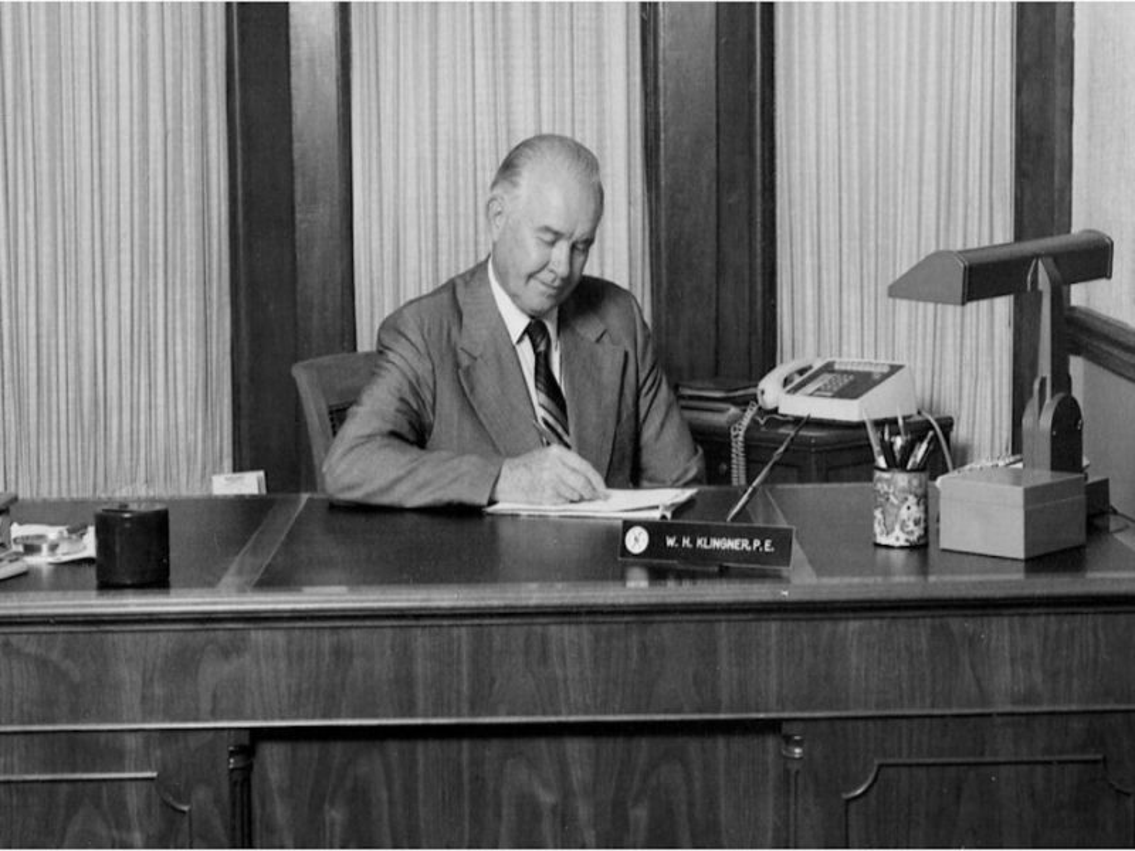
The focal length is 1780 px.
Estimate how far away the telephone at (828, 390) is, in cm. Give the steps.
Edges: (759, 384), (917, 396)
Actual size parallel to the image plane ≈ 38.7 cm
Size in the image = √((917 - 759)² + (396 - 384)²) = 158 px
Depth = focal length · actual size / size in the image = 1780 · 38.7 / 158 = 436.0 cm
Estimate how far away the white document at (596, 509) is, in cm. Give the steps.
Edges: (486, 508), (687, 502)
Actual size parallel to the image plane ≈ 34.3 cm
Size in the image = √((687 - 486)² + (508 - 502)²) = 201 px
Depth = focal length · actual size / size in the image = 1780 · 34.3 / 201 = 303.8 cm
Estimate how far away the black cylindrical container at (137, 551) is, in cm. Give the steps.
Edges: (133, 502), (133, 589)
Actual size parallel to the image plane ≈ 12.5 cm
Size in the image = 589 - 502 = 87 px
Depth = focal length · actual size / size in the image = 1780 · 12.5 / 87 = 255.7 cm
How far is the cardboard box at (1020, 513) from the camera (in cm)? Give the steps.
Edges: (937, 513), (1086, 513)
Actual size parallel to the image plane ≈ 22.5 cm
Size in the image = 1086 - 937 = 149 px
Depth = focal length · actual size / size in the image = 1780 · 22.5 / 149 = 268.8 cm
